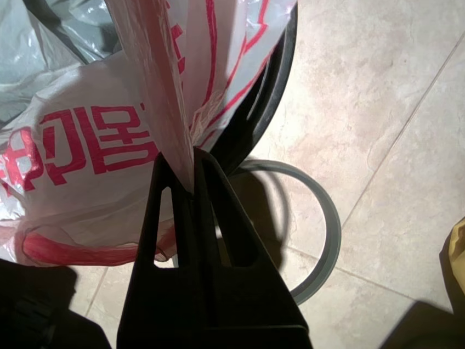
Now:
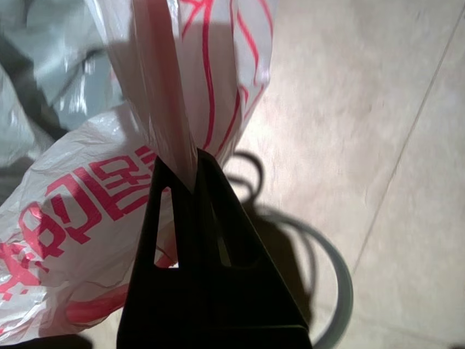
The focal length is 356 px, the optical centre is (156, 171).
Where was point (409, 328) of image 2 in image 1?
[383, 282]
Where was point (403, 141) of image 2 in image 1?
[415, 102]
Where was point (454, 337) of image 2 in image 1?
[420, 291]
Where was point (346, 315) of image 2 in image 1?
[329, 268]
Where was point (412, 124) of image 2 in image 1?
[428, 85]
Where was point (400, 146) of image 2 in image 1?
[411, 107]
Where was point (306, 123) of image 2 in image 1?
[325, 71]
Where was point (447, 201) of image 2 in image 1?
[443, 166]
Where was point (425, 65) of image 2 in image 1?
[455, 24]
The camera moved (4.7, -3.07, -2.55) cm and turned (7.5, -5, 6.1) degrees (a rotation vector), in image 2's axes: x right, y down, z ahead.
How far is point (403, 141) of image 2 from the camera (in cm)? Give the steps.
Match in image 1: (415, 102)
Lens distortion: small
Without the rotation = (415, 102) rotated by (-7.5, 5, -6.1) degrees = (452, 116)
Parallax in x = 452 - 403 = 49 px
Pixels from centre = 452 - 156 = 296 px
Depth = (focal length * move right - pixels from centre * move ahead) / parallax = (356 * 4.7 - 296 * (-2.55)) / 49 = (1673.2 - (-754.8)) / 49 = 2428 / 49 = 49.6 cm
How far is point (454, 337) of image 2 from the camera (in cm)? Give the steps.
Match in image 1: (420, 291)
Lens distortion: small
Without the rotation = (420, 291) rotated by (-7.5, 5, -6.1) degrees = (504, 322)
Parallax in x = 504 - 454 = 50 px
Pixels from centre = 504 - 156 = 348 px
Depth = (focal length * move right - pixels from centre * move ahead) / parallax = (356 * 4.7 - 348 * (-2.55)) / 50 = (1673.2 - (-887.4)) / 50 = 2560.6 / 50 = 51.2 cm
